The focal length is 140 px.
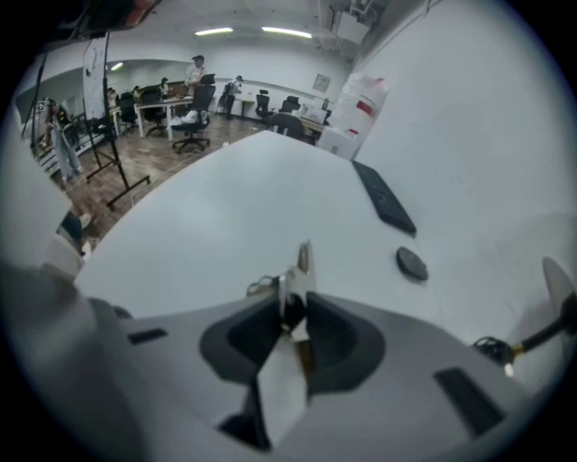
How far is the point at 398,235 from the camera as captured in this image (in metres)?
0.301

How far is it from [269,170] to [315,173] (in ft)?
0.484

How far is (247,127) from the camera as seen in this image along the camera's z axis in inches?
136.37

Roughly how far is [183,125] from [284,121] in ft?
4.892

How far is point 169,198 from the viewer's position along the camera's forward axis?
0.170 m

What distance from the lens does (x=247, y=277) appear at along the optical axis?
0.458 ft

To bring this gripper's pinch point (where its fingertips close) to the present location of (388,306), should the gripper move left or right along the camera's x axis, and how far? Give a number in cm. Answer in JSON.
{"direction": "right", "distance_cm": 15.1}

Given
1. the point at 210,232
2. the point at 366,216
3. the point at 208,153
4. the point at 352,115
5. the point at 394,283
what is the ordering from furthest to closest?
the point at 208,153
the point at 352,115
the point at 366,216
the point at 394,283
the point at 210,232

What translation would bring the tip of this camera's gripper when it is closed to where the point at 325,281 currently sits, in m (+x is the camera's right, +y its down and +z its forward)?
(0.050, 0.017, 0.058)

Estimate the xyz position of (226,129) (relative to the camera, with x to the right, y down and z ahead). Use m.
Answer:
(-1.743, -2.584, 2.893)

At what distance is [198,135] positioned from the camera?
7.234ft

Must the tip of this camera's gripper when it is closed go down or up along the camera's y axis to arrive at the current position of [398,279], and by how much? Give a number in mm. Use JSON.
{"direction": "down", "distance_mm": 44}

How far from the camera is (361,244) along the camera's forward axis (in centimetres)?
23.3

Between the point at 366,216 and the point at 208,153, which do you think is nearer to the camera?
the point at 366,216

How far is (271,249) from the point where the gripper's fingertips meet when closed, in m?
0.073

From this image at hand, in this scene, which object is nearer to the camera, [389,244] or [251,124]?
[389,244]

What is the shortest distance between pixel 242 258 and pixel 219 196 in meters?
0.121

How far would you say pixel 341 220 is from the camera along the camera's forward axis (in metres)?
0.262

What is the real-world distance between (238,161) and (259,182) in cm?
10.6

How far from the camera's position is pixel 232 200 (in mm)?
208

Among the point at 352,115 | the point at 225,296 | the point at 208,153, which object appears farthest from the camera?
the point at 208,153

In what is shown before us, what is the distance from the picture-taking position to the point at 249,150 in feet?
1.196

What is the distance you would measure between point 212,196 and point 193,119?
2350mm

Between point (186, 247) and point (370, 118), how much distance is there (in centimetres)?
128.7

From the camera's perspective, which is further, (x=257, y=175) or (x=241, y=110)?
(x=241, y=110)

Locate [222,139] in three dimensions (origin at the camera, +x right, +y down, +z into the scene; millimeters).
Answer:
(-1471, -1833, 2334)

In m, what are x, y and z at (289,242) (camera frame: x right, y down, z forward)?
(-0.004, 0.022, 0.189)
